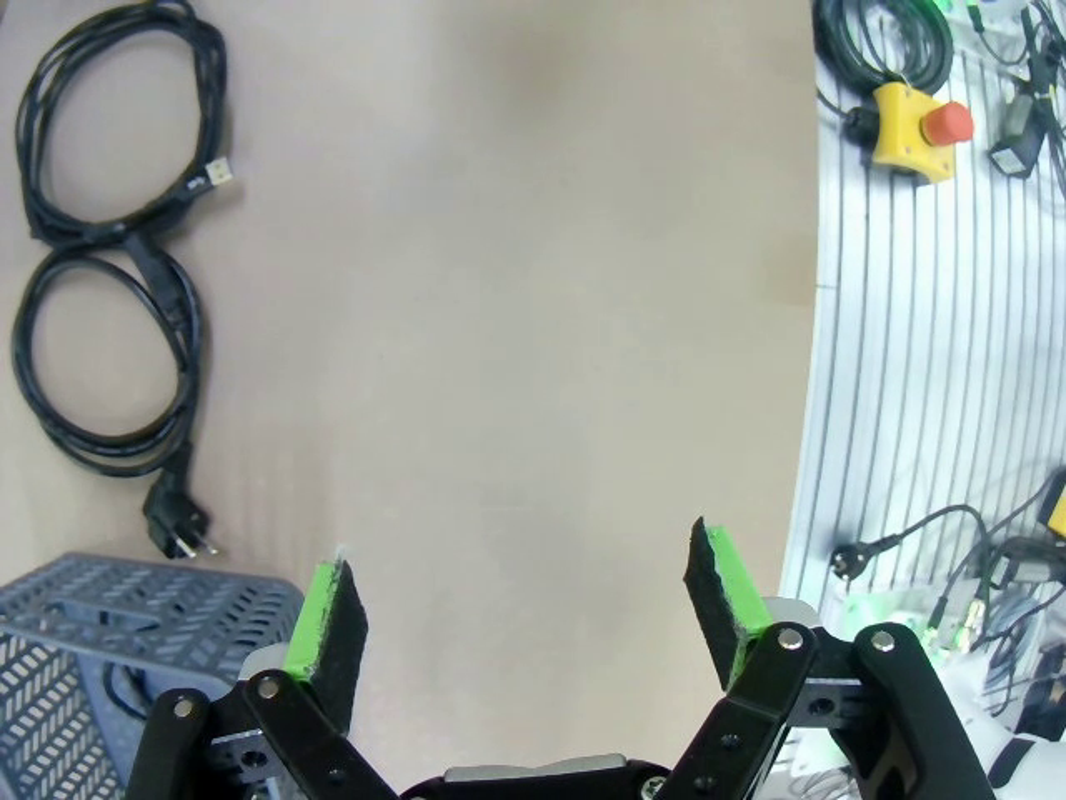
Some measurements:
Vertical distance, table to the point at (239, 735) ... 25.1 cm
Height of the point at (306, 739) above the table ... 25.7 cm
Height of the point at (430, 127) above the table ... 0.0 cm
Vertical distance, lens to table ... 32.8 cm
